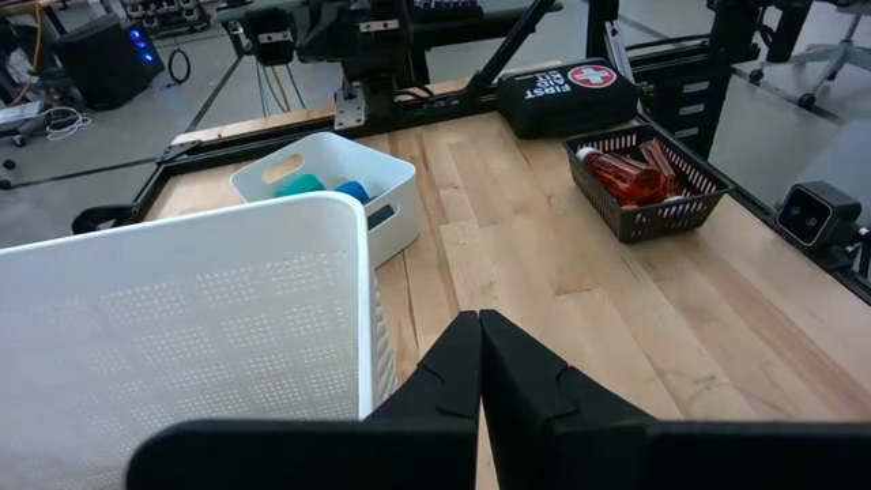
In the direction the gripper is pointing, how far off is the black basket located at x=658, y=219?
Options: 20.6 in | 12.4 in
12.4 in
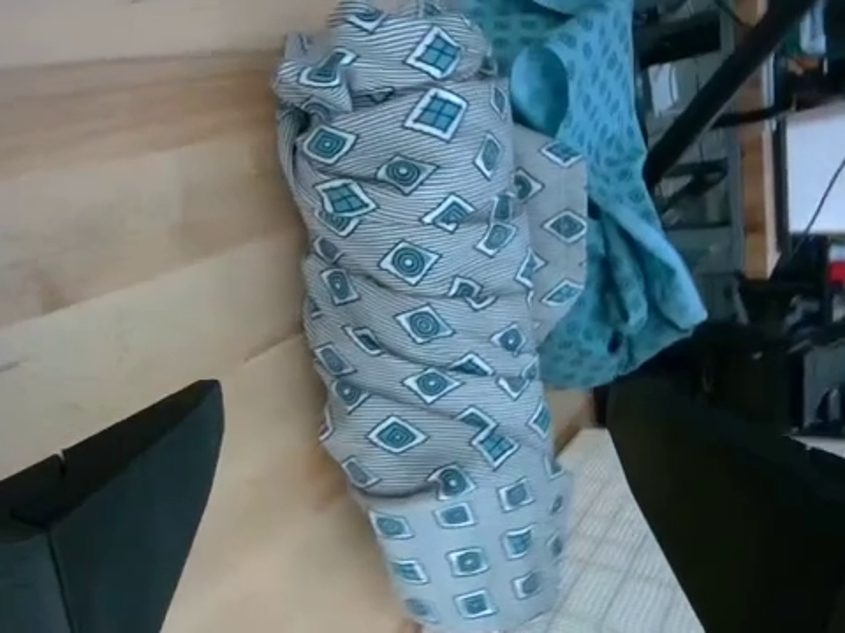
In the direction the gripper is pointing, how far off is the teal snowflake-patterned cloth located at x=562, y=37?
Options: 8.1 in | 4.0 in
8.1 in
